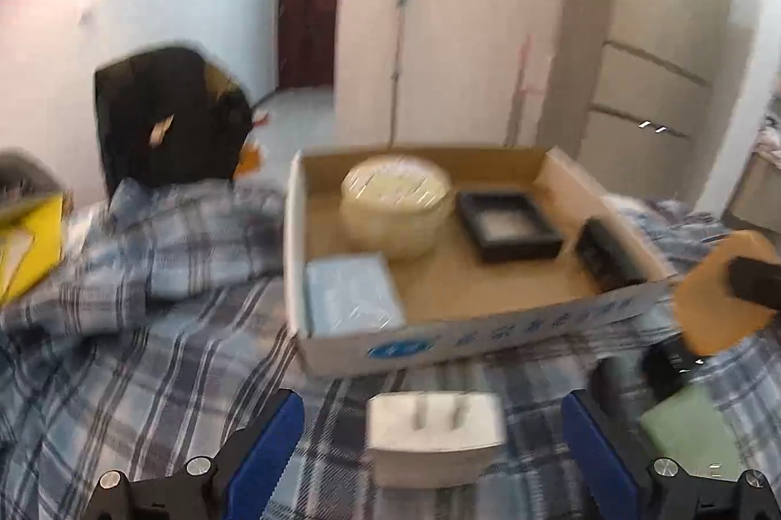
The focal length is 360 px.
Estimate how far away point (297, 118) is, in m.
2.71
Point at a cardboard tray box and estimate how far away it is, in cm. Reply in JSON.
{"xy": [577, 188], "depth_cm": 29.0}
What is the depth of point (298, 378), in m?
0.17
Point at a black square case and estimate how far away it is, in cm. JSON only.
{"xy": [511, 225], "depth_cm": 27.6}
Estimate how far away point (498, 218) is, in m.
0.28
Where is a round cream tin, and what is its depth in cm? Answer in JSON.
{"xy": [395, 205], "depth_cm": 20.7}
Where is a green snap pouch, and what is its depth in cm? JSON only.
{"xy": [690, 430], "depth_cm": 15.3}
